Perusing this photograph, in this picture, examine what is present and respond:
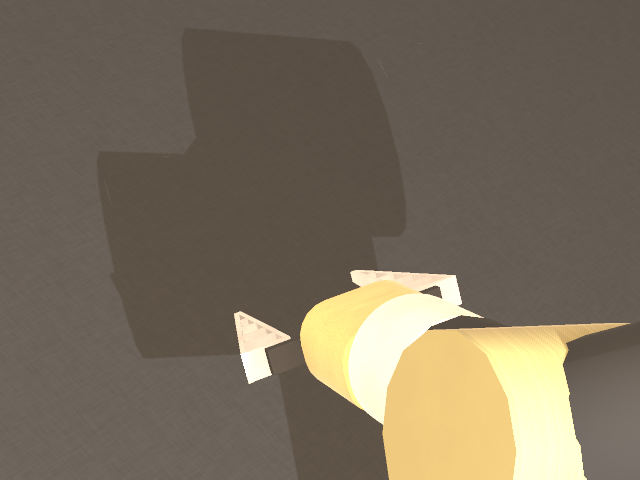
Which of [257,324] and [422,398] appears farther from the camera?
[257,324]

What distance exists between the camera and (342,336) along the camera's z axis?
27.26 inches

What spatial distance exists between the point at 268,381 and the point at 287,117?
10.94 inches

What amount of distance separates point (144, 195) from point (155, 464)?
231mm

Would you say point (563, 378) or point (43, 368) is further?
point (43, 368)

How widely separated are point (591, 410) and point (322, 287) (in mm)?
524

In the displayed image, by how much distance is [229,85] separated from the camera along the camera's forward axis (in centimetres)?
116.1

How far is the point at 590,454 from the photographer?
532 millimetres

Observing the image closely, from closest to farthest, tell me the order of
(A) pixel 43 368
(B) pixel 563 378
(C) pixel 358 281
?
(B) pixel 563 378, (C) pixel 358 281, (A) pixel 43 368

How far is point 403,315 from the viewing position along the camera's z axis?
25.95 inches

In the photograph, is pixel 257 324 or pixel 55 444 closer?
pixel 257 324

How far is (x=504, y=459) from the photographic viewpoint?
52.4 cm

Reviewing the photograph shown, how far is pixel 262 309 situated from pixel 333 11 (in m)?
0.386

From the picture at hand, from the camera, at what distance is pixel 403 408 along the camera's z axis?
57.9cm

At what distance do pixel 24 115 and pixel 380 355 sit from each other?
0.481m

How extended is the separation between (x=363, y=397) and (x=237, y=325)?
5.64 inches

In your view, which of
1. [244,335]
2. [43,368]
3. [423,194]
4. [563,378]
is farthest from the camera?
[423,194]

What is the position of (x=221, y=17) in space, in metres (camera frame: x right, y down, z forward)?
(-0.083, -0.187, 1.220)

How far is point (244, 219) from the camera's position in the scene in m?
1.060

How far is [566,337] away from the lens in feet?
1.852

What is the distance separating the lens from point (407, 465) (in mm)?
577

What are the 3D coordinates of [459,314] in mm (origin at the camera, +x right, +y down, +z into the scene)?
(62, 33, 643)

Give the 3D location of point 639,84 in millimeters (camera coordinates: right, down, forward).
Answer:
(311, -152, 1418)
